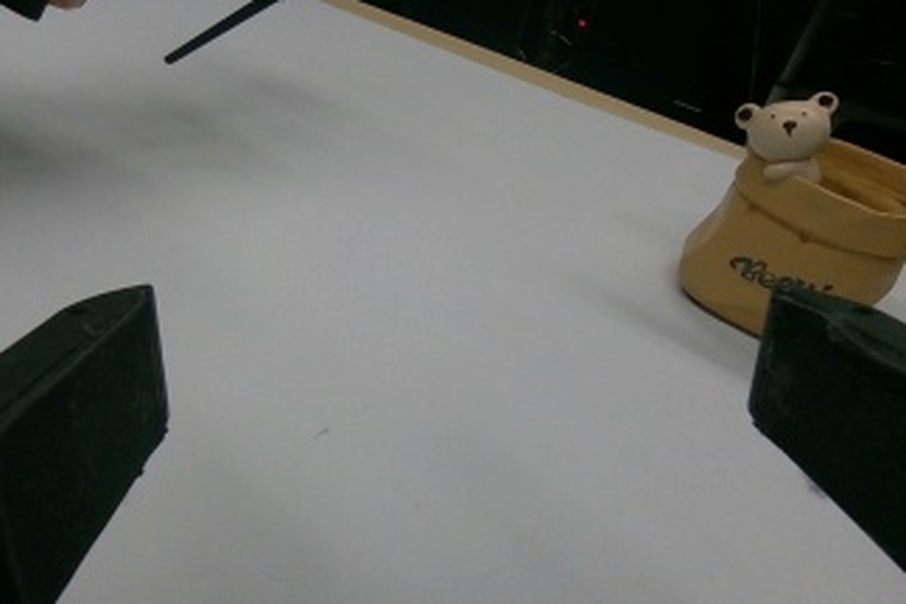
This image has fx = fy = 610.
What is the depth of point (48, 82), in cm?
41.7
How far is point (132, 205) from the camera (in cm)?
31.3
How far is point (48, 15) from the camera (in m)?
0.52
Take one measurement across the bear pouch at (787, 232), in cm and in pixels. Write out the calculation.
True size ≈ 10.1 cm
Edges: (717, 318), (858, 147)
Size in pixels = √((858 − 717)² + (318 − 147)²) = 222 px
